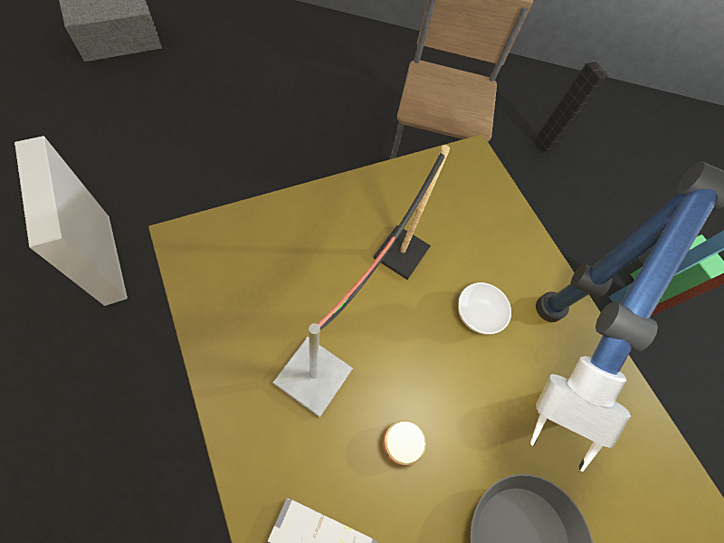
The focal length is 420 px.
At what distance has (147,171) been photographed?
217.8 cm

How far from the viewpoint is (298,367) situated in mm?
908

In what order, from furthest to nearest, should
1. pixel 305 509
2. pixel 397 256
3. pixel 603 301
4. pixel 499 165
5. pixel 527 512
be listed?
pixel 603 301 → pixel 499 165 → pixel 397 256 → pixel 527 512 → pixel 305 509

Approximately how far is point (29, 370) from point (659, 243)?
215.1 cm

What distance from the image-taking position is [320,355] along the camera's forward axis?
0.925 meters

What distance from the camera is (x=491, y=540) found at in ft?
2.691

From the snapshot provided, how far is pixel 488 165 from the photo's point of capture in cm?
122.3

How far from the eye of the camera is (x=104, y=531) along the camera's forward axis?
5.002ft

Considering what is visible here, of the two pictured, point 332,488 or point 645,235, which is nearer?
point 645,235

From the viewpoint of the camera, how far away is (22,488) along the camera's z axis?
5.093ft

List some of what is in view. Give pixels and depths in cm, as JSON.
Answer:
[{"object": "bowl", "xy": [484, 309], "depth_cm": 102.6}, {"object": "can", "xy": [404, 442], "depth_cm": 84.9}]

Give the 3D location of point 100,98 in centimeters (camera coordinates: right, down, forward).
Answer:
(-144.8, -96.1, 234.3)

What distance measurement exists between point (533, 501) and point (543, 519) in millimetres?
34

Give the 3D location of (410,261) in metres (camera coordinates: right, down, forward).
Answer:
(0.120, -0.026, 1.047)

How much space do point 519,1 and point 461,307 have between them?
4.765ft

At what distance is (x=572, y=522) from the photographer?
0.832 meters

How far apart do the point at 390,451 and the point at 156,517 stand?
4.002 feet

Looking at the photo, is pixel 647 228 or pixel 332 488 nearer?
pixel 647 228
